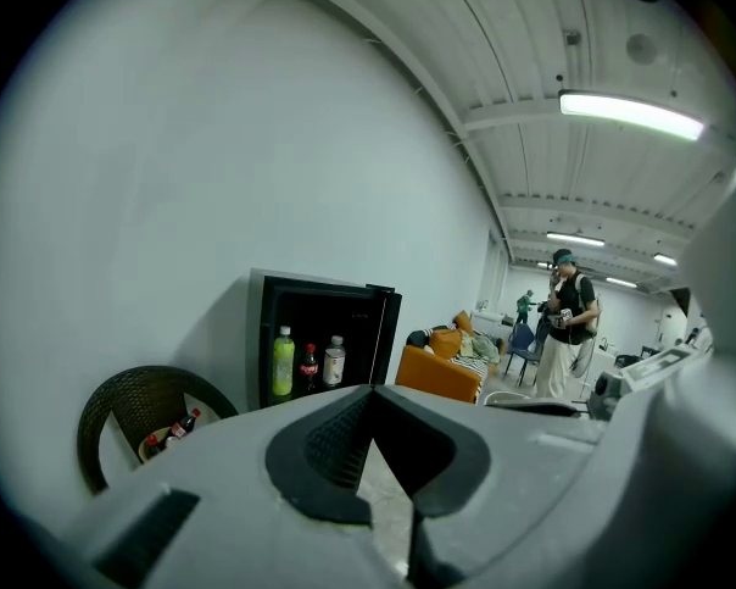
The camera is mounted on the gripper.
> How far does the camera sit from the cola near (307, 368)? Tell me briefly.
About 57 cm.
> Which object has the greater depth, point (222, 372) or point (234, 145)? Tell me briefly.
Point (222, 372) is deeper.
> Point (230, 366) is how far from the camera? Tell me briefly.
It's 68 cm away.
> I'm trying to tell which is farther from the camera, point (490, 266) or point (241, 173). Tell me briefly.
Point (490, 266) sits farther back.
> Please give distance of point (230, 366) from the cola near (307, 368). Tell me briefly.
Roughly 43 cm.
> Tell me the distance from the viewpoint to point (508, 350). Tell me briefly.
The depth is 244 cm.
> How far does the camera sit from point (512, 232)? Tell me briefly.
387 cm or so.
